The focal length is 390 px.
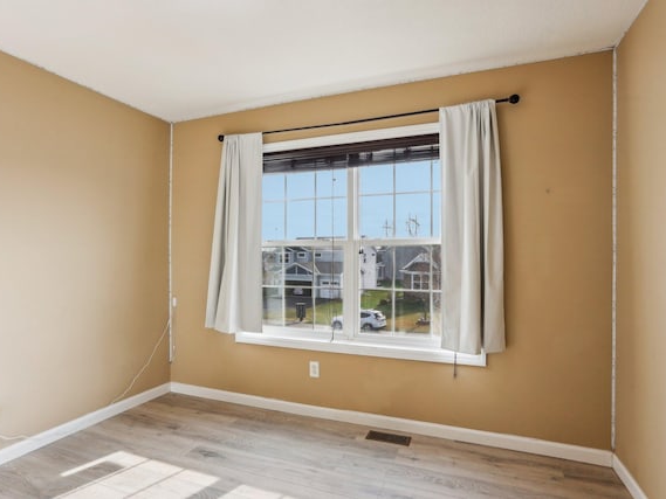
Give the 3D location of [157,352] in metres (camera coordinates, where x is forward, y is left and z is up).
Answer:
(3.52, 1.59, -0.93)

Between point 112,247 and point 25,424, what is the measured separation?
133 cm

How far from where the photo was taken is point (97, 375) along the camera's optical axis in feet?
9.79

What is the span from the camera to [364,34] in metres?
2.28

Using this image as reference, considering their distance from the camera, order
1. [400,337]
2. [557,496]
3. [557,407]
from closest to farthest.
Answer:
[557,496], [557,407], [400,337]

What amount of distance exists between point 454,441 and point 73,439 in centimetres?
262

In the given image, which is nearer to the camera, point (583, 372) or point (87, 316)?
point (583, 372)

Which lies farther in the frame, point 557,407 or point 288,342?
point 288,342

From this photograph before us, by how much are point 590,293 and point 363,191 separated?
5.37 feet

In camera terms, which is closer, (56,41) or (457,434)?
(56,41)

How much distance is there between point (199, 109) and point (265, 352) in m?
2.17

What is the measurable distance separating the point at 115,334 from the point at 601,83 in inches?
151

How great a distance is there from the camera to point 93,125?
2928 millimetres

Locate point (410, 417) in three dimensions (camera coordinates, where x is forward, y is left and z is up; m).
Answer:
(2.84, -0.55, -1.21)

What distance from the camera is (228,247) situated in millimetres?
3236

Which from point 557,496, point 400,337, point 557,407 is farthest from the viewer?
point 400,337

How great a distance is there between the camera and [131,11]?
79.4 inches

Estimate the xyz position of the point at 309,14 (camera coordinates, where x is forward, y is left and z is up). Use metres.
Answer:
(2.08, 0.13, 1.25)

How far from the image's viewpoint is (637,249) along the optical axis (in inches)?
83.4

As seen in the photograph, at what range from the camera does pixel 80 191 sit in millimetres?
2835

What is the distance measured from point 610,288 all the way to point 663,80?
116 cm

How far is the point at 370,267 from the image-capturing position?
3048 millimetres

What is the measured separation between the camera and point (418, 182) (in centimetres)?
292
